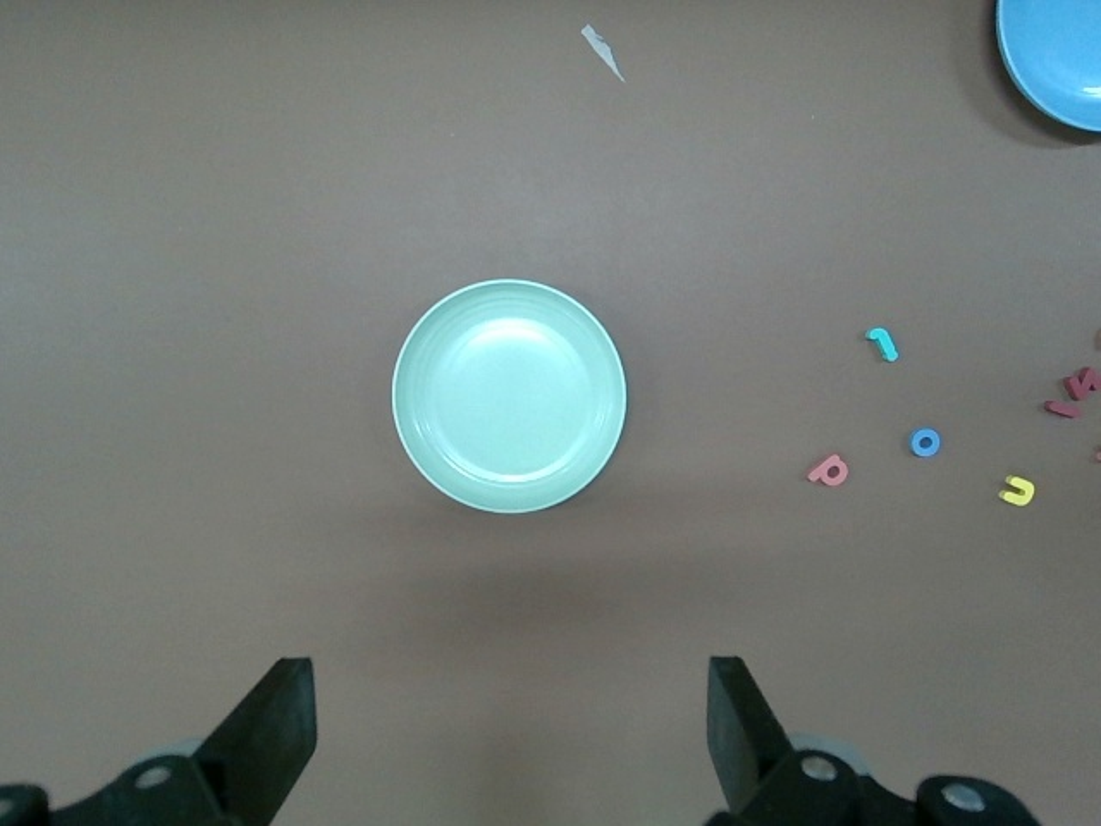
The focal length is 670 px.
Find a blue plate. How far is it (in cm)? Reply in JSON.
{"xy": [510, 386], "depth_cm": 58.2}
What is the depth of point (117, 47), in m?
0.56
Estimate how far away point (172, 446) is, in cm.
59.6
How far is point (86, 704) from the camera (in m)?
0.62
